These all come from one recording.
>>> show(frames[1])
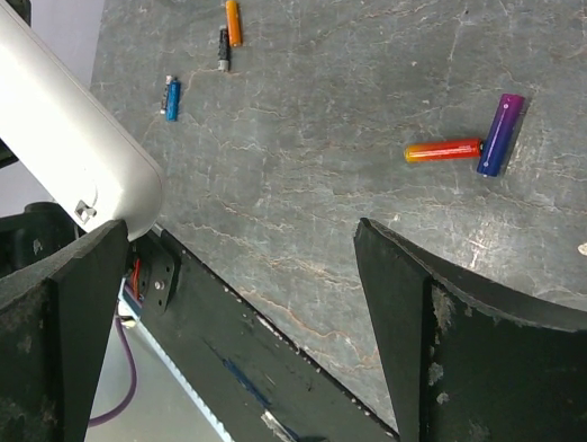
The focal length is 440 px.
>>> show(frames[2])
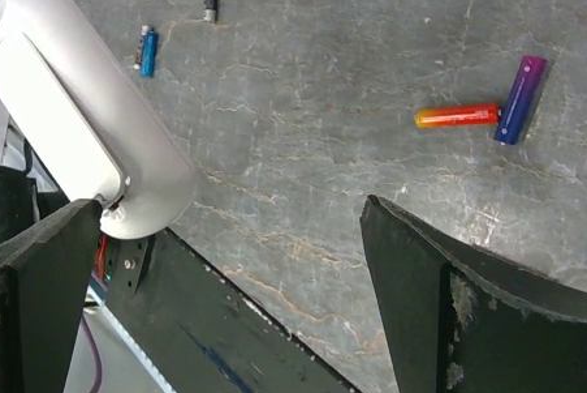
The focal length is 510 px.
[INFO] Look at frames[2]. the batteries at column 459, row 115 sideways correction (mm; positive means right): 119
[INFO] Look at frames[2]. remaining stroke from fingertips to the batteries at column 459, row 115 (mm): 96
